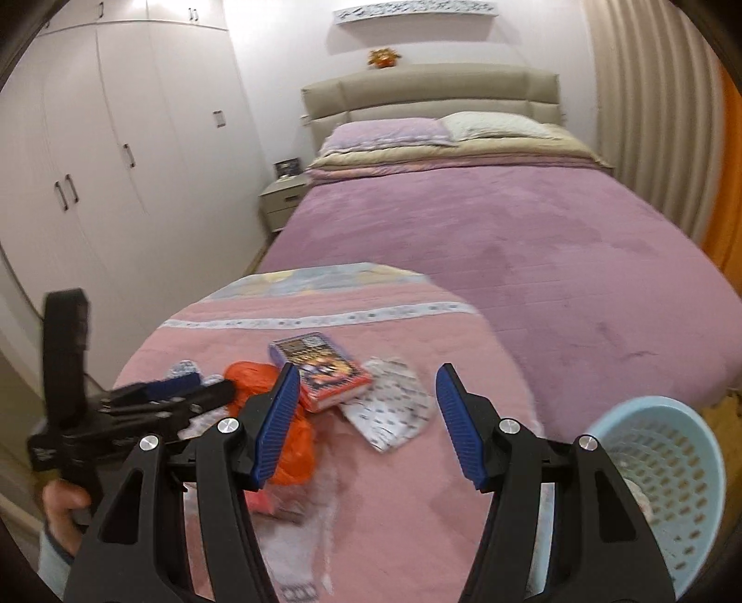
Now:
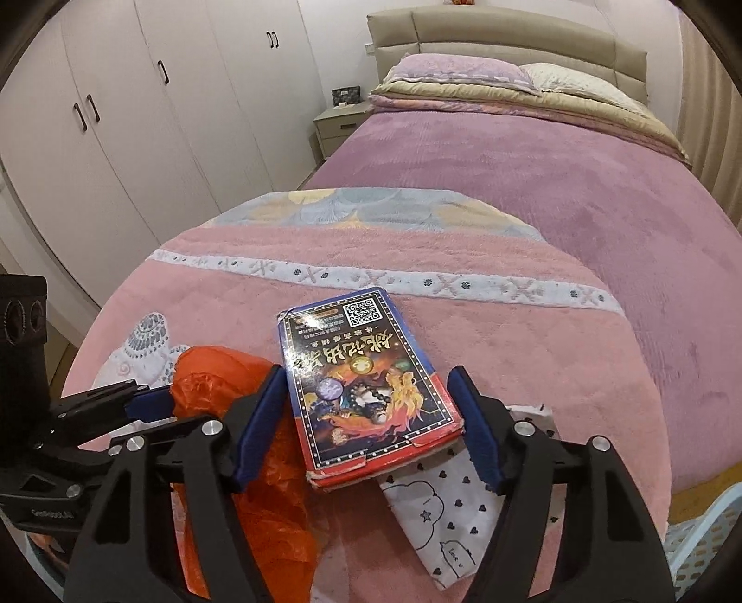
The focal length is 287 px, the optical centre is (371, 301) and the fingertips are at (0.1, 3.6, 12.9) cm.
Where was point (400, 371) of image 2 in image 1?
[337, 360]
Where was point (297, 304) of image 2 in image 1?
[280, 339]
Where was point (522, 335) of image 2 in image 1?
[403, 333]
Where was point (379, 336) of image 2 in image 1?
[323, 349]
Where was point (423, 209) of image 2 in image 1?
[349, 277]
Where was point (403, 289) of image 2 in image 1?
[340, 323]
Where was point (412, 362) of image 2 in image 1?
[342, 358]
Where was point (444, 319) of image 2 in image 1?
[362, 333]
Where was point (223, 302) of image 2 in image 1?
[237, 346]
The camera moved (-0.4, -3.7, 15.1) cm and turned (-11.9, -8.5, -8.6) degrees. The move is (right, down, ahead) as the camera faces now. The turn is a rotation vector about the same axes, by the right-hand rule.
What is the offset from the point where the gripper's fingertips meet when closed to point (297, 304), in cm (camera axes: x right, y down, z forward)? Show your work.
Same point in image 1: (280, 339)
Lens distortion: too large to triangulate
Estimated depth ≈ 17.9 cm
Right of the camera = (x - centre x) * depth / focal length = (297 - 371) * 17.9 / 287 = -4.6 cm
Down from the camera = (y - centre y) * depth / focal length = (304 - 301) * 17.9 / 287 = 0.2 cm
From the fingertips = (right, down, depth) - fingertips = (-4.6, 0.2, 17.9) - (0.1, 3.6, 12.9) = (-4.7, -3.4, 5.0) cm
Between the fingers? no
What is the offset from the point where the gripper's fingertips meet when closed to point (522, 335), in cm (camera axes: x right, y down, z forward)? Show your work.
Same point in image 1: (403, 333)
Lens distortion: too large to triangulate
Estimated depth ≈ 13.4 cm
Right of the camera ≈ 7.9 cm
Down from the camera ≈ 1.8 cm
From the fingertips = (right, down, depth) - fingertips = (7.9, 1.8, 13.4) - (0.1, 3.6, 12.9) = (7.8, -1.8, 0.5) cm
Between the fingers? no
